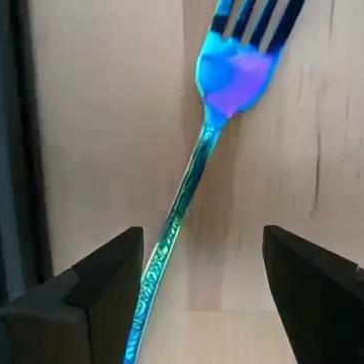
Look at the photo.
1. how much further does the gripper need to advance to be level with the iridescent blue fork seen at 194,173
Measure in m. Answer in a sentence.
Moving straight along its axis, the tool tip reaches the level of the iridescent blue fork seen at 194,173 after 0.009 m.
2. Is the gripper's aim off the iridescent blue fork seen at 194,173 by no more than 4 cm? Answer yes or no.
yes
